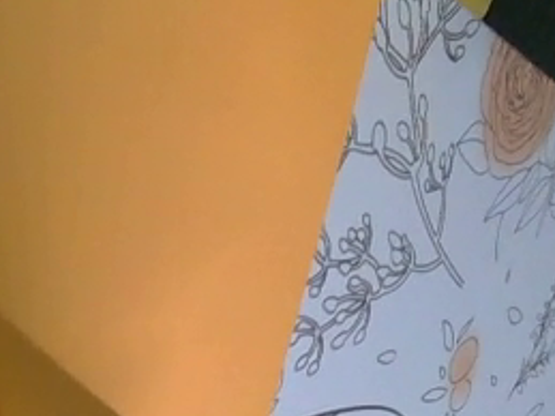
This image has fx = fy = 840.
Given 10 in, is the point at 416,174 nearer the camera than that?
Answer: Yep
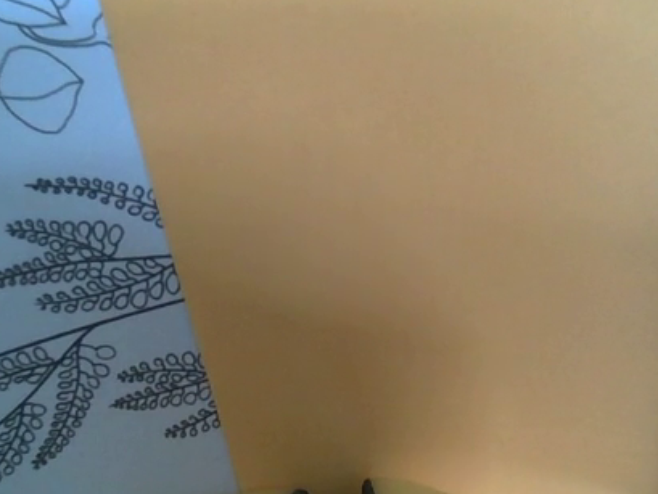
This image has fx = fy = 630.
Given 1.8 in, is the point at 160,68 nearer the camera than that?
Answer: Nope
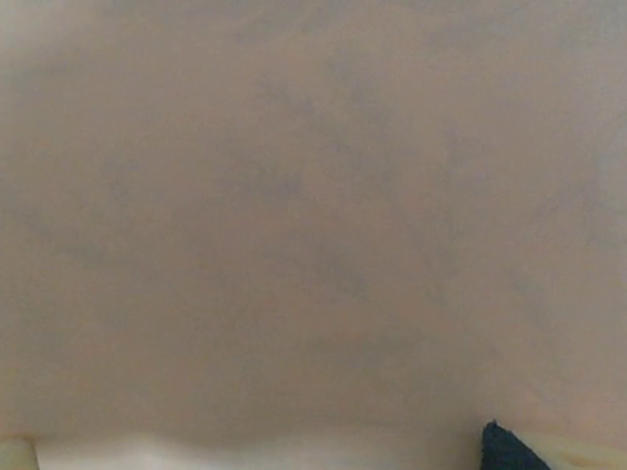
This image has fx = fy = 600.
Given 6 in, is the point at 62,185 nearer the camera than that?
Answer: Yep
